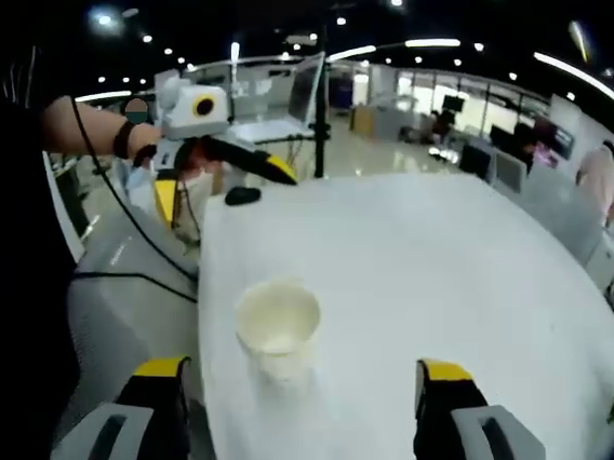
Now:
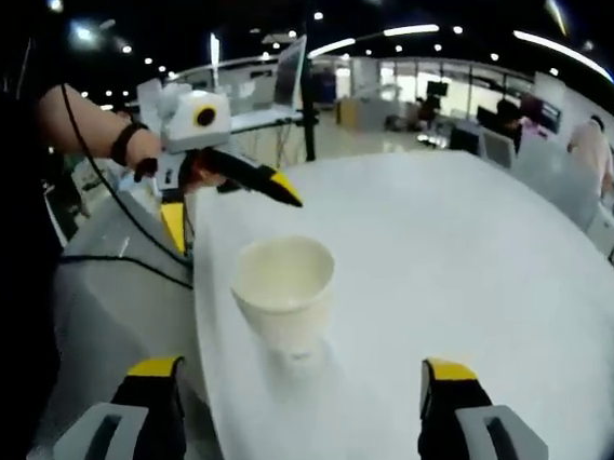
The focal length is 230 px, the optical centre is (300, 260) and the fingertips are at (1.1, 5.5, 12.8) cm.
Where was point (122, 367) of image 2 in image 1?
[130, 369]
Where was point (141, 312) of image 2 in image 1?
[150, 324]
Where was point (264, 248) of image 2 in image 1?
[262, 292]
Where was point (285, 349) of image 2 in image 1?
[274, 372]
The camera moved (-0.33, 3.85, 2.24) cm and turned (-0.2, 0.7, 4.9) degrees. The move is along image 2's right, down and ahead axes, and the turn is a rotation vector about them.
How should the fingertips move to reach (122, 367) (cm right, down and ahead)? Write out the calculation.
Match in image 1: (130, 369)
Lens distortion: too large to triangulate
Depth ~ 15.7 cm
Right of the camera ~ -17.6 cm
Down from the camera ~ 10.5 cm
Offset = (right, down, depth) - fingertips = (-17.6, 10.5, 15.7) - (1.1, 5.5, 12.8) = (-18.7, 5.0, 2.9) cm
Between the fingers? no
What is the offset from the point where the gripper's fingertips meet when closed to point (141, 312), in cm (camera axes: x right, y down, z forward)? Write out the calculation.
Match in image 1: (150, 324)
Lens distortion: too large to triangulate
Depth ~ 21.6 cm
Right of the camera ~ -18.6 cm
Down from the camera ~ 6.0 cm
Offset = (right, down, depth) - fingertips = (-18.6, 6.0, 21.6) - (1.1, 5.5, 12.8) = (-19.7, 0.5, 8.8) cm
Between the fingers? no
